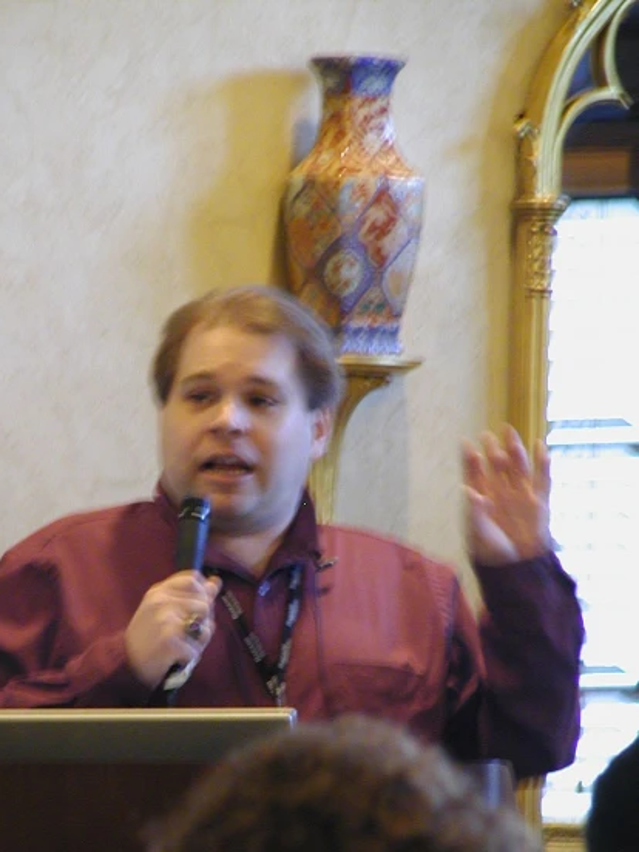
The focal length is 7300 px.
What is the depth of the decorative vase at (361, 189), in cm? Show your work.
Edge pixels: (374, 55), (342, 352)
Real size ≈ 30.9 cm
Size in the image = √((374 − 342)² + (352 − 55)²) = 299 px
Distance from the camera = focal length × real size ÷ size in the image = 7300 × 30.9 ÷ 299 = 754.4 cm
